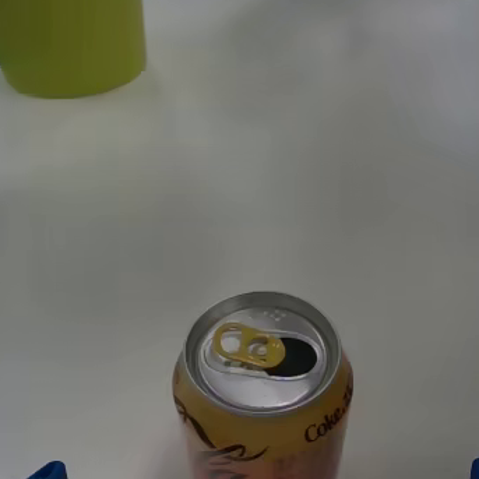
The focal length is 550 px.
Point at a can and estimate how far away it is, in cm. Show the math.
Position in the image: (264, 405)
Edges: (187, 443), (350, 402)
Size in pixels = sqrt((350 - 187)**2 + (443 - 402)**2) = 168 px
Physical size ~ 6.0 cm
Depth = focal length * physical size / size in pixels = 550 * 6.0 / 168 = 19.6 cm
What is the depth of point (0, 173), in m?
0.49
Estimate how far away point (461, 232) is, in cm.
42.5
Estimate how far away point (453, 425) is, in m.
0.31
